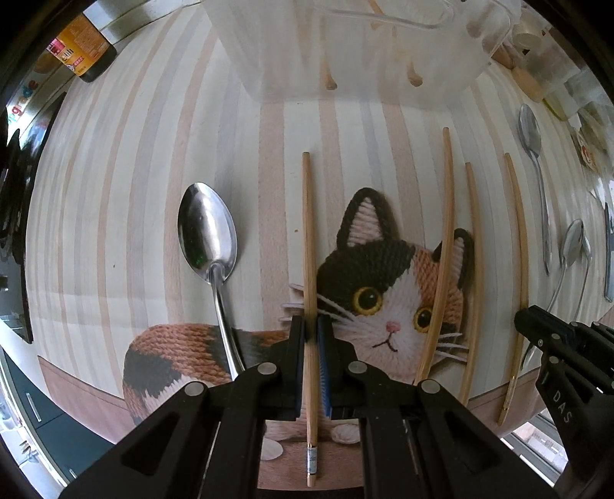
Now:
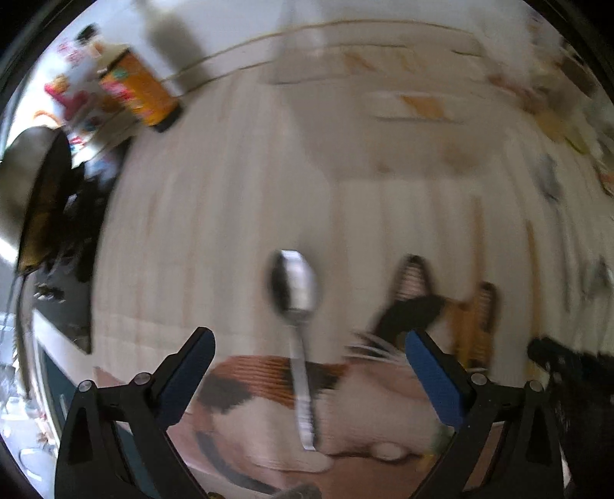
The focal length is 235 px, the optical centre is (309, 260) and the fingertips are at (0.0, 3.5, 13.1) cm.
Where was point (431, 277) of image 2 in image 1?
[391, 217]
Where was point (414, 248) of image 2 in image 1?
[368, 181]
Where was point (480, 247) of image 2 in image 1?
[450, 187]
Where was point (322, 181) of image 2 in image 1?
[253, 103]
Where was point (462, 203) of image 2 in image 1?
[428, 135]
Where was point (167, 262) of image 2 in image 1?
[82, 218]
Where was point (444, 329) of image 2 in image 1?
[409, 283]
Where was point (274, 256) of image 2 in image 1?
[186, 192]
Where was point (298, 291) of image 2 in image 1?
[212, 237]
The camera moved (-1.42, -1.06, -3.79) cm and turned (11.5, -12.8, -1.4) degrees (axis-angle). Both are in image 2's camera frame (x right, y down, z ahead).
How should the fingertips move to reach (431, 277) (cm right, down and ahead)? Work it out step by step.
Match in image 1: (391, 217)
Lens distortion: too large to triangulate
Depth ≈ 15.0 cm
Right of the camera ≈ 8.6 cm
Down from the camera ≈ 1.2 cm
From the fingertips = (right, down, depth) - fingertips = (8.6, 1.2, 15.0) - (0.0, 3.5, 13.1) = (8.6, -2.3, 1.9) cm
Would closing now pinch that exact spot? no
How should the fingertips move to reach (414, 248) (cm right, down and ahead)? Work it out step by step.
Match in image 1: (368, 181)
Lens distortion: too large to triangulate
Depth ≈ 15.8 cm
Right of the camera ≈ 7.6 cm
Down from the camera ≈ -0.8 cm
From the fingertips = (right, down, depth) - fingertips = (7.6, -0.8, 15.8) - (0.0, 3.5, 13.1) = (7.6, -4.3, 2.7) cm
Would closing now pinch that exact spot? no
